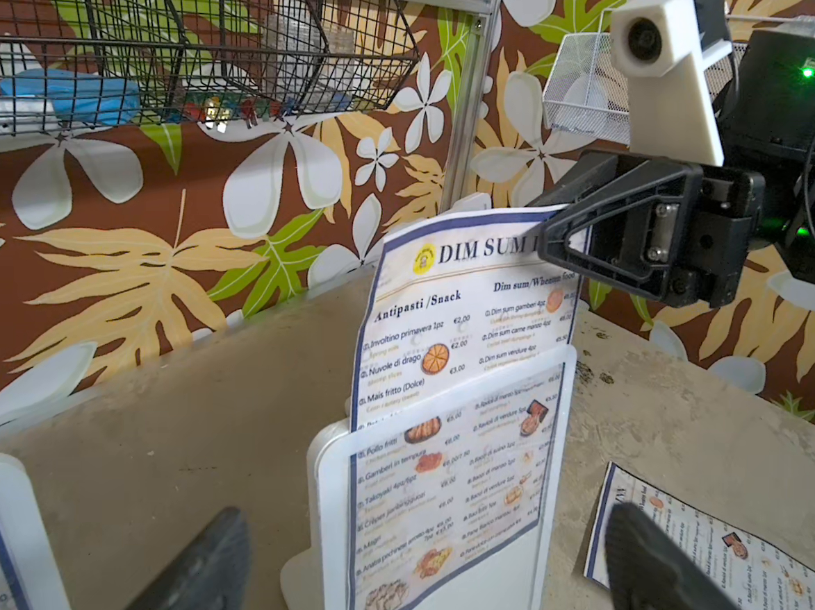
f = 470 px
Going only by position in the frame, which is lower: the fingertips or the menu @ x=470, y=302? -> the fingertips
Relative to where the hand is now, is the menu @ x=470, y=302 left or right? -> right
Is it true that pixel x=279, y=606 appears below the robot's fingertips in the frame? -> yes
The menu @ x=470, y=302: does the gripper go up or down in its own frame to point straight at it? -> down
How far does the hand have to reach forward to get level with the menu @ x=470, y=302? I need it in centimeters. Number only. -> 12.1
